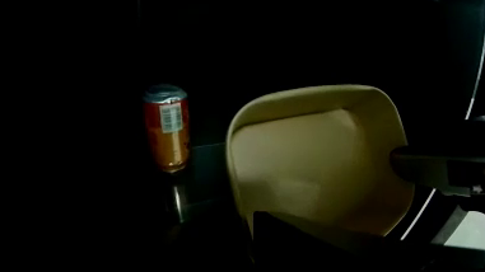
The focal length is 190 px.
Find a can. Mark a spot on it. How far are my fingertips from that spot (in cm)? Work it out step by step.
Where the fingertips would meet: pixel (253, 211), depth ≈ 11.0 cm
Can: pixel (164, 104), depth ≈ 22.5 cm
Ahead = object depth − fingertip depth = 22.5 − 11.0 = 11.5 cm
Right of the fingertips ≈ -9.9 cm
Down from the fingertips ≈ -7.5 cm
Total distance = √(ahead² + right² + down²) = √(11.5² + (-9.9)² + (-7.5)²) = 16.9 cm
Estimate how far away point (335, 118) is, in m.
0.188
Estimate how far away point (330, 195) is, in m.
0.169
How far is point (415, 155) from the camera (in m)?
0.123
